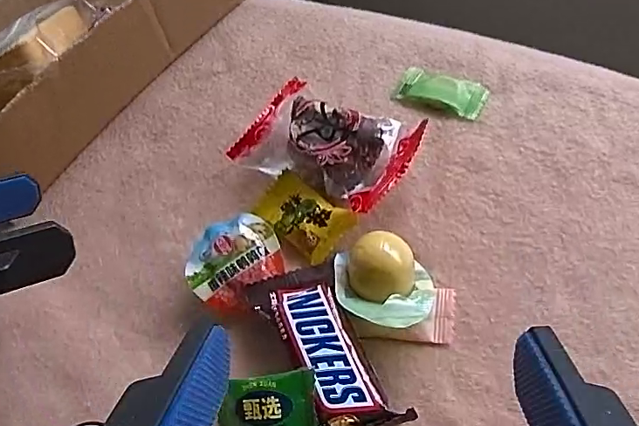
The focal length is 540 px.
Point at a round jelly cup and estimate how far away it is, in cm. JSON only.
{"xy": [230, 259], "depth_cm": 21.6}
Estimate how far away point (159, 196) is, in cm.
26.6
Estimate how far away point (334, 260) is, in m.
0.218
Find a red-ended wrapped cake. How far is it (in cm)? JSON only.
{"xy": [334, 141], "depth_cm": 23.4}
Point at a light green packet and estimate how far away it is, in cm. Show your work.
Location: (443, 93)
Endpoints: (398, 83), (486, 105)
Size in pixels = √((486 − 398)² + (105 − 83)²) = 91 px
Real size ≈ 4.9 cm
Depth = focal length × real size / size in pixels = 540 × 4.9 / 91 = 29.1 cm
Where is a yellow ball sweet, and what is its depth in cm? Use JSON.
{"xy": [382, 268], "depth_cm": 20.0}
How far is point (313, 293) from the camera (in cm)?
19.9
